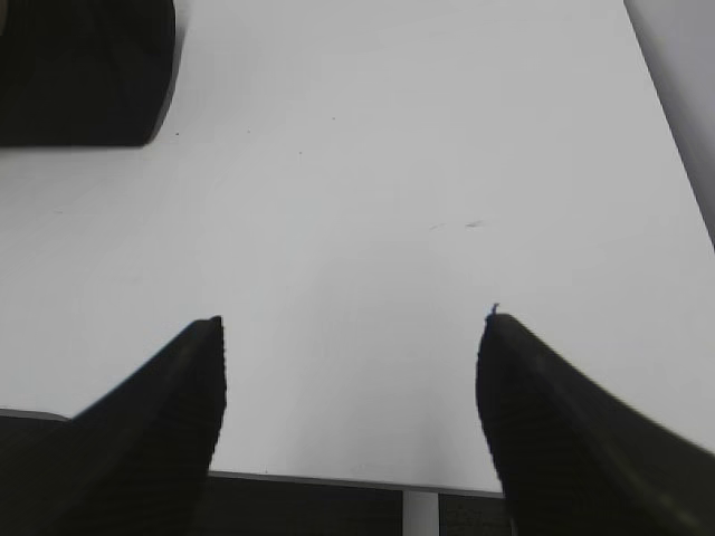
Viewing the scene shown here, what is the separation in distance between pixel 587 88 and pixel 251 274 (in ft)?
1.05

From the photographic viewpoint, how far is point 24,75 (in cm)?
36.2

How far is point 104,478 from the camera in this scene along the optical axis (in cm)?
6.6

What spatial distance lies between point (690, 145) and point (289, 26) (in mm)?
352

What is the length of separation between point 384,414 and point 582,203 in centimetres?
21.4

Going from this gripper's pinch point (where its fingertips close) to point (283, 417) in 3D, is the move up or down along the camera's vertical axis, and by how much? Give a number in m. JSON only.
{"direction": "down", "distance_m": 0.071}

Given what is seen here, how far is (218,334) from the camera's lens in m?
0.11

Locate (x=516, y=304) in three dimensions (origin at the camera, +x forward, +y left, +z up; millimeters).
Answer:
(357, -102, -37)

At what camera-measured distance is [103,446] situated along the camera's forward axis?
0.07 meters

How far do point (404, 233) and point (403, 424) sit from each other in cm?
13.0

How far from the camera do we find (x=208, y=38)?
47.6cm

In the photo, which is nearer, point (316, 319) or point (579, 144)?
point (316, 319)

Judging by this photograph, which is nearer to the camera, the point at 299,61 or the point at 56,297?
the point at 56,297

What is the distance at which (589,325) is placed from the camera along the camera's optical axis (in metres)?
0.35

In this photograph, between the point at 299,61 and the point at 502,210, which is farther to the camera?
the point at 299,61

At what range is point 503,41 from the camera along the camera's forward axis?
0.49 meters

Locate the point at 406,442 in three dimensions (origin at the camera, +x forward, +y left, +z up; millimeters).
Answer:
(309, -26, -110)

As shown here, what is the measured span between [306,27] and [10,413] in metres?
0.37

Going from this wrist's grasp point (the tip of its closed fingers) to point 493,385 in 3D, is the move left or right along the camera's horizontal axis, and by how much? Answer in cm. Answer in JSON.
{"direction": "right", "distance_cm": 2.8}

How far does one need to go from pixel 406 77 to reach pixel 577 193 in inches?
6.66

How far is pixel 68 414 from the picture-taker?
307 mm

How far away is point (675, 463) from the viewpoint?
0.223 feet

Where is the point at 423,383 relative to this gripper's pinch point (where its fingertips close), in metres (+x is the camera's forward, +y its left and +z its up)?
(0.206, -0.039, -0.056)

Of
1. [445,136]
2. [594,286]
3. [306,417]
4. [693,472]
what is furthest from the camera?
[445,136]

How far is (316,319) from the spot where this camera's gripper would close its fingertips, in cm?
22.6

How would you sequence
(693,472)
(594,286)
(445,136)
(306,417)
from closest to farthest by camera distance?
(693,472), (306,417), (594,286), (445,136)

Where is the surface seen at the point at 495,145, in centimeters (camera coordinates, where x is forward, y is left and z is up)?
(42.8, -10.6, 8.0)
